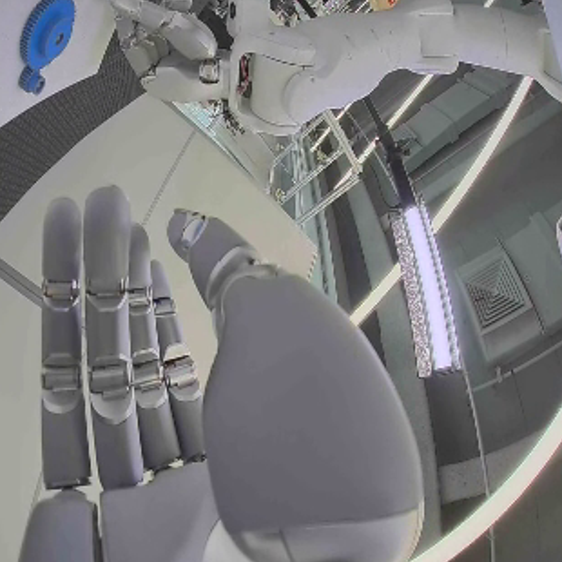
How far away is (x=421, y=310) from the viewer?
607 millimetres

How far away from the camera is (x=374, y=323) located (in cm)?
251.6

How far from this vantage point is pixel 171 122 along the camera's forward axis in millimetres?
1113

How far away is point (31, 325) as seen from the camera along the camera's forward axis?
0.516 metres

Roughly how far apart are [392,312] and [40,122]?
8.685ft

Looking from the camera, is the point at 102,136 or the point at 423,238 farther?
the point at 102,136

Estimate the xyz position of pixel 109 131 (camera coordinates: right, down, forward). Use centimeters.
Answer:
(-77.1, -60.4, 90.3)

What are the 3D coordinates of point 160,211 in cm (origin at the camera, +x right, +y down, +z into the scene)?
(-57.3, -28.6, 108.3)

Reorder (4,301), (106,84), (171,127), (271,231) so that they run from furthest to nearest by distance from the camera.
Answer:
1. (271,231)
2. (171,127)
3. (4,301)
4. (106,84)

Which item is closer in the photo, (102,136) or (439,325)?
(439,325)

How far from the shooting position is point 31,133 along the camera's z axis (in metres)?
0.174

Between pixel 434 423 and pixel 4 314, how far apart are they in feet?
8.788

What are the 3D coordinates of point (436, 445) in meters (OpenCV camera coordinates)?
(1.319, 0.995, 1.647)

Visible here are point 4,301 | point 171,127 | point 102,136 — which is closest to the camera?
point 4,301

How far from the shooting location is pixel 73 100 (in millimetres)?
228

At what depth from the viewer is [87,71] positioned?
21.7 centimetres

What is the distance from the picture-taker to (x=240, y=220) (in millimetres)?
1339

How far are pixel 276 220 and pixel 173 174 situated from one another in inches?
24.87

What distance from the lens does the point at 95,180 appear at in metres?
0.853

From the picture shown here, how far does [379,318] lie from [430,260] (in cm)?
200.3

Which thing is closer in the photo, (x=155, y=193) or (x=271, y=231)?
(x=155, y=193)

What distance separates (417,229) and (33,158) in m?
0.836

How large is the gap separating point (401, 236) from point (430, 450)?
69.70 inches
